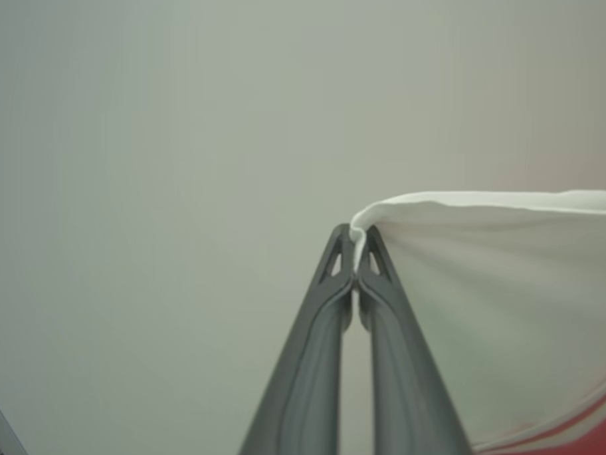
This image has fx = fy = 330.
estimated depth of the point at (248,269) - 0.360 meters.
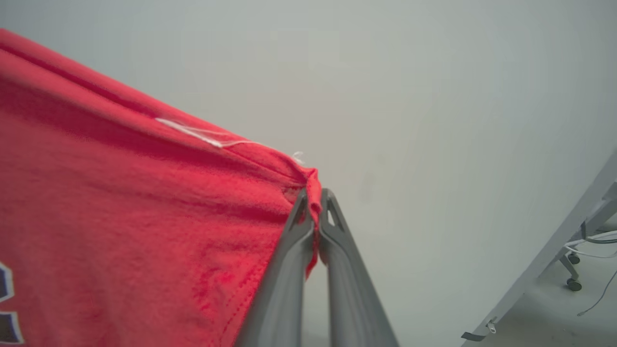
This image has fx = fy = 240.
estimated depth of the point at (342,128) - 0.376 meters.
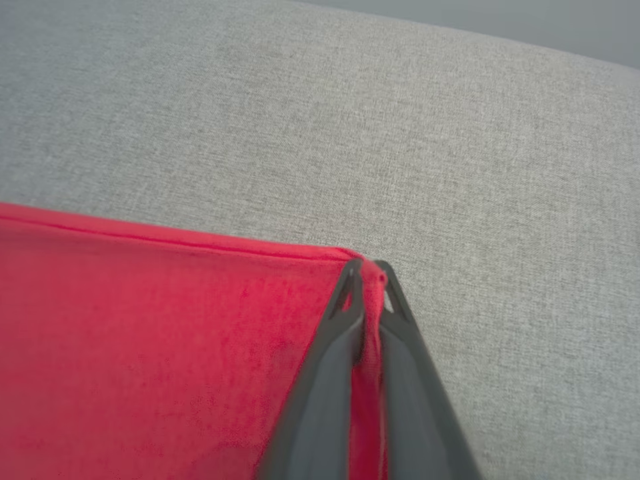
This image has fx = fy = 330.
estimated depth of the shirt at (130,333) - 0.138 meters.
